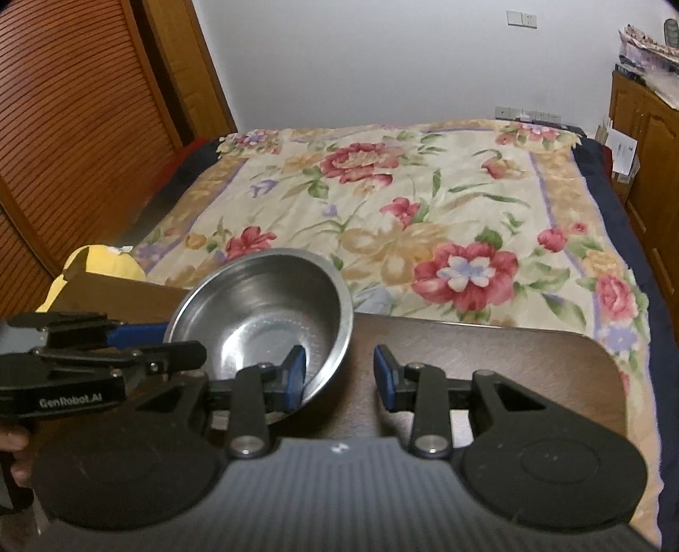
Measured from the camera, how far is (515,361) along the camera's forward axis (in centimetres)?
17.3

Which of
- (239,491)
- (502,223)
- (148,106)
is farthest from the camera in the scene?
(148,106)

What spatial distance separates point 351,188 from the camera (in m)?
0.834

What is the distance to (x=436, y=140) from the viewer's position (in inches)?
37.67

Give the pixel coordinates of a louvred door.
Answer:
(63, 127)

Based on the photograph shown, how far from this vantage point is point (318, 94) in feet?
5.806

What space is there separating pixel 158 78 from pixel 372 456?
4.434 ft

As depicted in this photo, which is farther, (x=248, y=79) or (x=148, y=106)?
(x=248, y=79)

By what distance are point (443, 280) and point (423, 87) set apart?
151.4 centimetres

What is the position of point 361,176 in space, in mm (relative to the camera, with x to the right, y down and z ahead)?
(54, -296, 870)

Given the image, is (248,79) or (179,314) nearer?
(179,314)

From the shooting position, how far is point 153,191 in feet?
3.225

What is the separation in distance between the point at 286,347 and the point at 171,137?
1228 mm

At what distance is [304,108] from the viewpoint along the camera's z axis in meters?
1.873

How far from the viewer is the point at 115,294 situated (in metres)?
0.311

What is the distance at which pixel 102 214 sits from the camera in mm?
807

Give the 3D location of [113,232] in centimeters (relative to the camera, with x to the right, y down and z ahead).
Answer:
(-78.4, -16.1, 86.4)

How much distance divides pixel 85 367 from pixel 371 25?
1.927m
